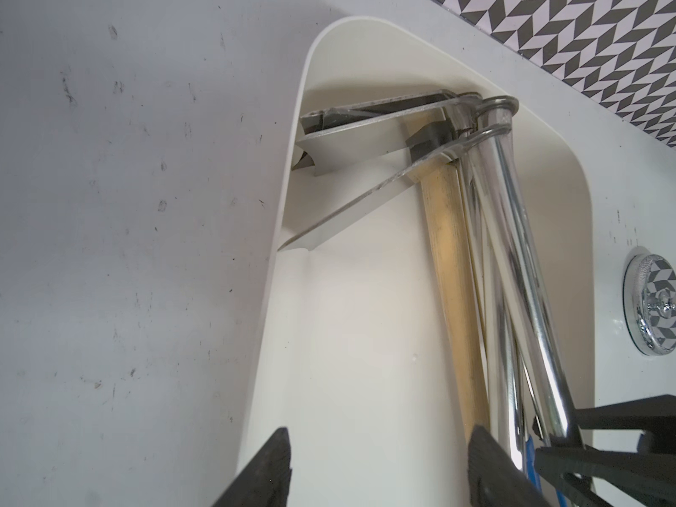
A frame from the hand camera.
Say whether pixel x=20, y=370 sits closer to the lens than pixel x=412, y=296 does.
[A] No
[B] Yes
B
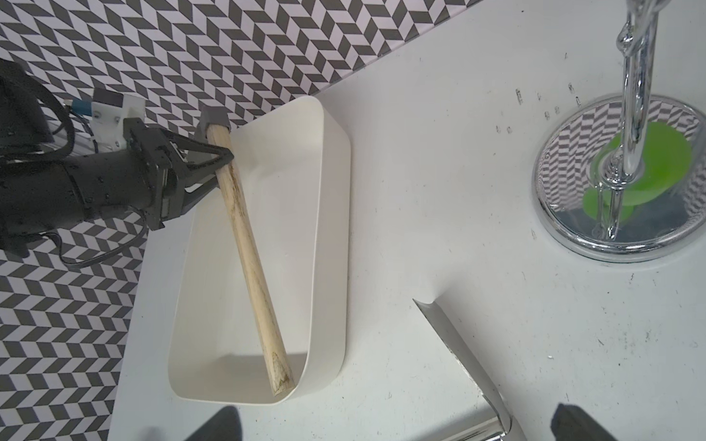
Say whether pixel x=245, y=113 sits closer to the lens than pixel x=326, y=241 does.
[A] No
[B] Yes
A
